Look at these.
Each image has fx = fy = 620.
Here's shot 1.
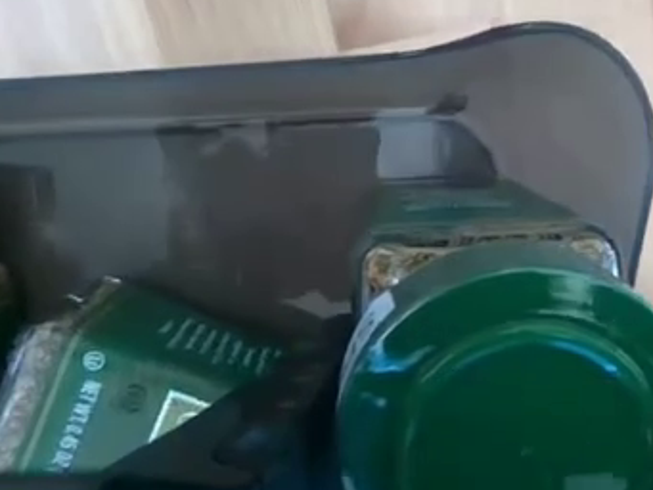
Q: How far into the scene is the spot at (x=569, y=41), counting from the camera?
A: It's roughly 17.0 centimeters from the lens.
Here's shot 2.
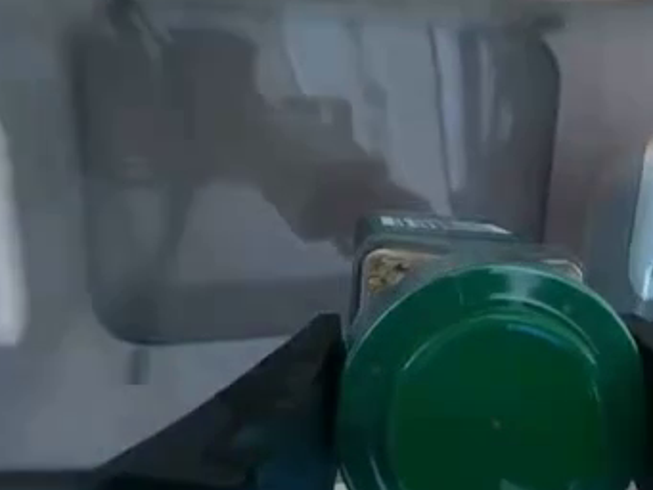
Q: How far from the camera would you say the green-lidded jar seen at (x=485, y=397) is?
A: The green-lidded jar seen at (x=485, y=397) sits about 8.3 centimeters away.
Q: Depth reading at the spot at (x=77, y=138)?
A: 21.6 centimeters or so.
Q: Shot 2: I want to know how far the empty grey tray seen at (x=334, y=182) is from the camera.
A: The camera is 23.5 centimeters from the empty grey tray seen at (x=334, y=182).
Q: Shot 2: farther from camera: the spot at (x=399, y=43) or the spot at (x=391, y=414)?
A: The spot at (x=399, y=43) lies farther out.
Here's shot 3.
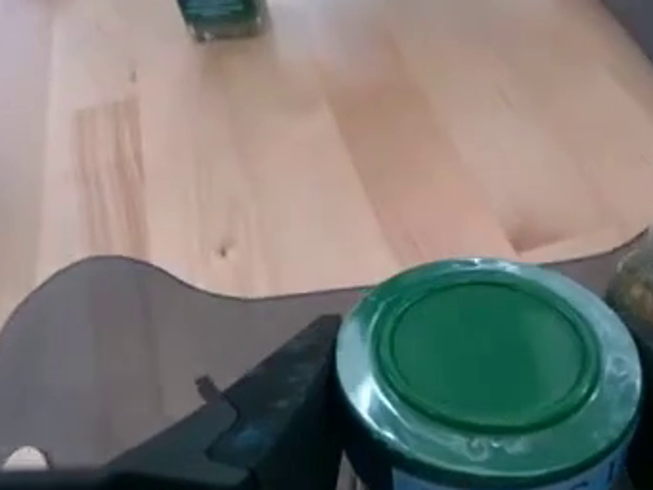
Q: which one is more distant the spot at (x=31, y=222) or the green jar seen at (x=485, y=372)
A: That would be the spot at (x=31, y=222).
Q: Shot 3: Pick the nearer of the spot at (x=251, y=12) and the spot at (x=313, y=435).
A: The spot at (x=313, y=435) is closest.
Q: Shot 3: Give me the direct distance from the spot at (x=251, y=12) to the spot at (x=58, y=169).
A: Around 13.3 centimeters, point to point.
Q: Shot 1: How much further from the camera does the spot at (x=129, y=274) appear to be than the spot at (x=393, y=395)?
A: It's 10.9 centimeters deeper.
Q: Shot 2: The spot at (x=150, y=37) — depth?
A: Approximately 21.1 centimeters.
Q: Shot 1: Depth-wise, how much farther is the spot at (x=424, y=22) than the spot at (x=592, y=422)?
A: 10.4 centimeters more distance.
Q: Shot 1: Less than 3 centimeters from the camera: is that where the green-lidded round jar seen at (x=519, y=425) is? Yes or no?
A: No.
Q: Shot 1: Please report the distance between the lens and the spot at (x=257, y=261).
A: It's about 17.7 centimeters away.
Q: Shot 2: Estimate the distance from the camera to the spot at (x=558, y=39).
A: Roughly 23.4 centimeters from the viewpoint.
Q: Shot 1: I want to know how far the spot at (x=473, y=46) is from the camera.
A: I'd say 17.0 centimeters.
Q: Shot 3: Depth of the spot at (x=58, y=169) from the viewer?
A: Depth: 32.3 centimeters.
